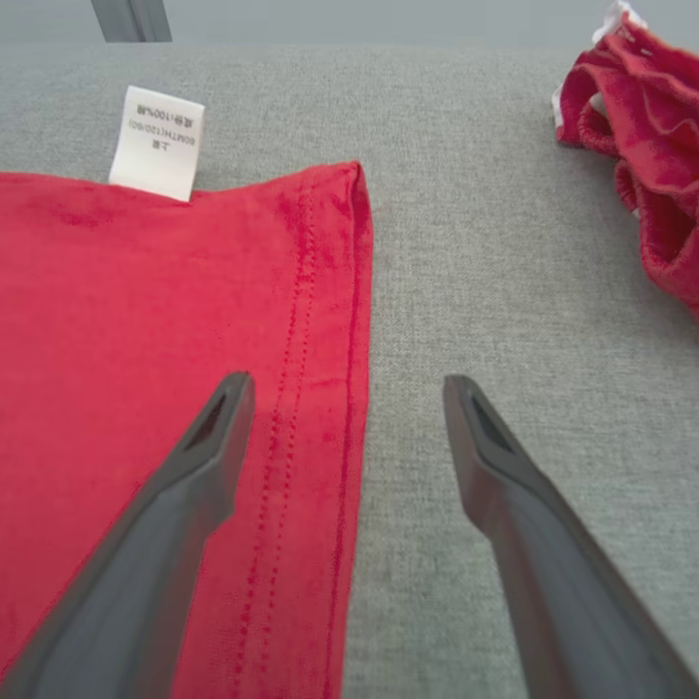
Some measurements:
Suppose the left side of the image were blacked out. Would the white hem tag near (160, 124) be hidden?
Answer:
Yes.
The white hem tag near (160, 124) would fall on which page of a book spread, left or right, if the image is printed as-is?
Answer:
Left.
